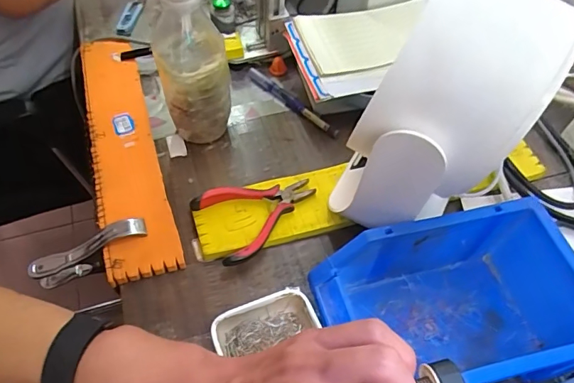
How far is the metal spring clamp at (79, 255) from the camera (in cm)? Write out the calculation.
Opposite edges: (32, 279), (145, 223)
Real size ≈ 12.0 cm
Apparent size = √((145 − 32)² + (279 − 223)²) = 126 px
Focal length ≈ 440 px
Distance = focal length × real size / apparent size = 440 × 12.0 / 126 = 41.9 cm
